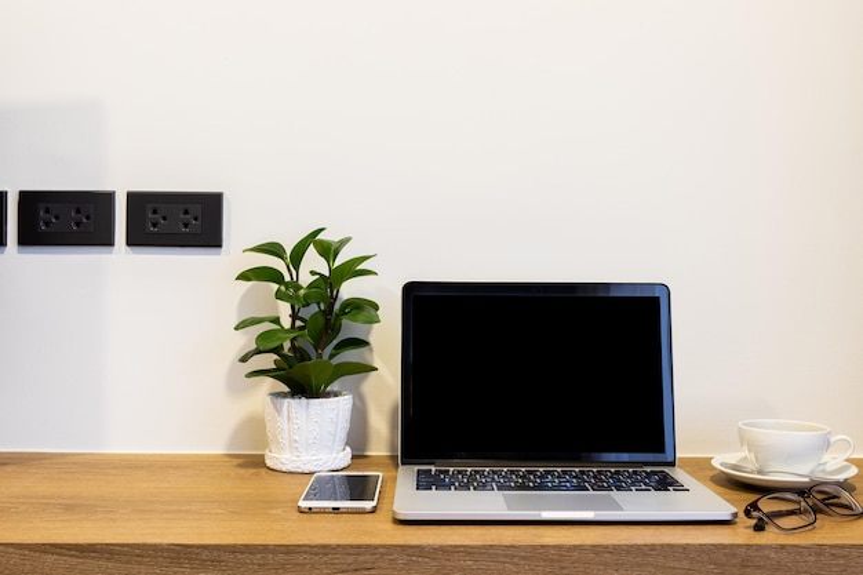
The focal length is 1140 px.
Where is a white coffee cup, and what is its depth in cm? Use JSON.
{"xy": [792, 446], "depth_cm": 114.1}
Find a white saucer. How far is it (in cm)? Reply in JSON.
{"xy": [779, 477], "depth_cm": 113.9}
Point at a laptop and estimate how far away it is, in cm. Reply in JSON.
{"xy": [539, 406], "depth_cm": 122.5}
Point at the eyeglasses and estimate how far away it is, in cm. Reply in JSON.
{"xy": [801, 508], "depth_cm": 106.2}
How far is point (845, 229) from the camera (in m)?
1.336
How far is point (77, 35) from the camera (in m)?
1.341
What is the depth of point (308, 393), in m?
1.248
